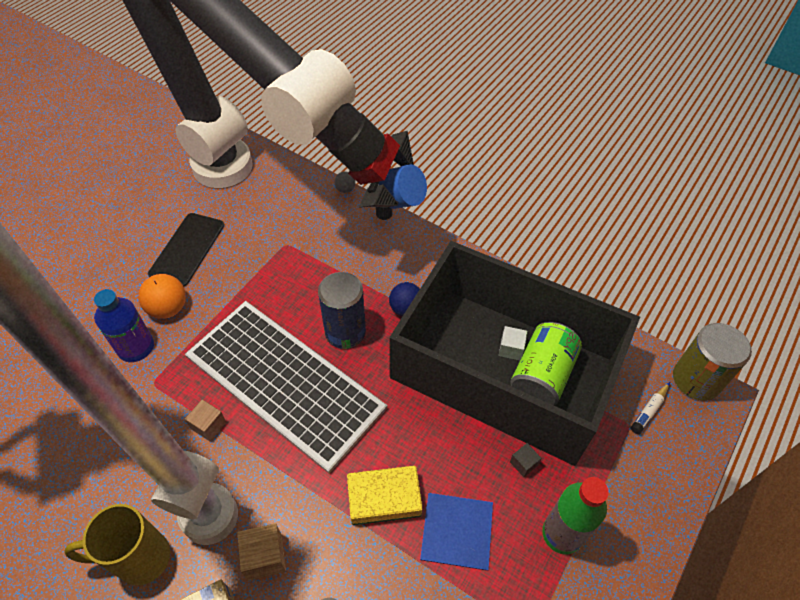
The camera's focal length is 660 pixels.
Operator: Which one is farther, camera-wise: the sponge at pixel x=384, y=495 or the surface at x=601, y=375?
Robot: I'd go with the surface at x=601, y=375.
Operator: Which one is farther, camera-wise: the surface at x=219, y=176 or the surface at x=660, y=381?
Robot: I'd go with the surface at x=219, y=176.
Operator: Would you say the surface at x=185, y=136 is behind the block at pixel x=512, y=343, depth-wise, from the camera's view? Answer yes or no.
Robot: Yes
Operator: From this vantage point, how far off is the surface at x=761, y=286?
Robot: Estimated at 2.018 metres.
